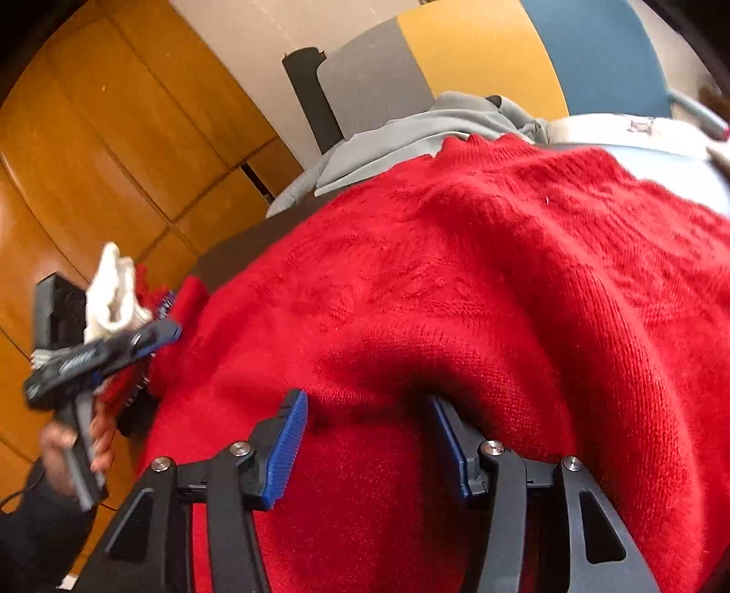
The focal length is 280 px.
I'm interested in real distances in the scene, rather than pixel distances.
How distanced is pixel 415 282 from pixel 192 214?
112.2cm

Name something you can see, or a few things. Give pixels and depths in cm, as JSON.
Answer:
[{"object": "red knit sweater", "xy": [456, 283], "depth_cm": 13.6}]

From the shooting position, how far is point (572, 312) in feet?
0.277

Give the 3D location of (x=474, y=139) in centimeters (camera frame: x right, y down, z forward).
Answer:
(12.2, -20.2, 25.0)

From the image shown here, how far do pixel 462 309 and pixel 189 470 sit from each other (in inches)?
5.01

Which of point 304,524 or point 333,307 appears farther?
point 333,307

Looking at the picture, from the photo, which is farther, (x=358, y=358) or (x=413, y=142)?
(x=413, y=142)

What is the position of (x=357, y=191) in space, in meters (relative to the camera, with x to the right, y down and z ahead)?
(-0.008, -0.152, 0.308)

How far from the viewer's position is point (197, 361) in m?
0.249

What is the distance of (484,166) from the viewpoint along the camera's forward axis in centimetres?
20.4

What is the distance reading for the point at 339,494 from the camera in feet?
0.345

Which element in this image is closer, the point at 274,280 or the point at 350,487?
the point at 350,487

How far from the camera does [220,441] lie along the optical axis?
0.169 m

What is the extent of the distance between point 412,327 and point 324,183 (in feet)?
2.447

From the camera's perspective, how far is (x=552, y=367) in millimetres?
91

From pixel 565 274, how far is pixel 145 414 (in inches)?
18.49

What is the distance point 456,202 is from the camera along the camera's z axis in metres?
0.160

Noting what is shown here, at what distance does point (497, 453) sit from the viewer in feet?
0.233
